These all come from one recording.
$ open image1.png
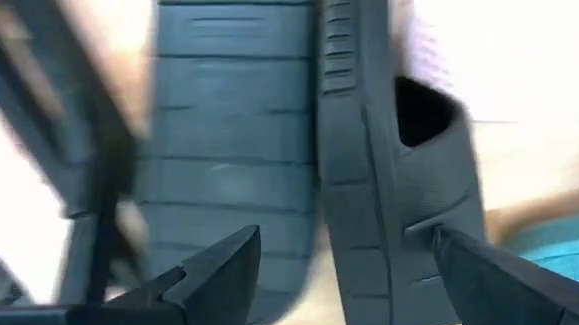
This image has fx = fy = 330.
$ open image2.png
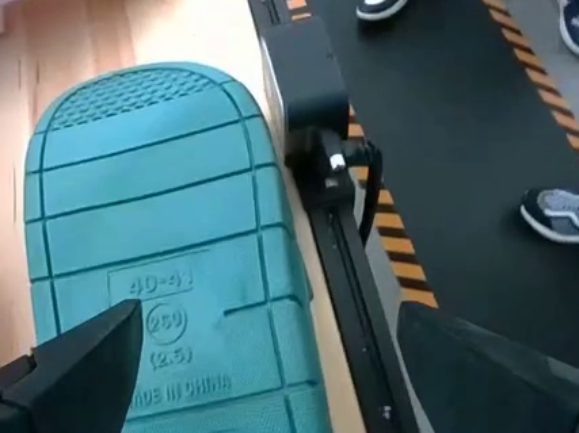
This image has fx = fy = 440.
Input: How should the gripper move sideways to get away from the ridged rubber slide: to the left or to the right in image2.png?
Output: right
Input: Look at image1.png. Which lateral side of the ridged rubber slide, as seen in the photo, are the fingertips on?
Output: left
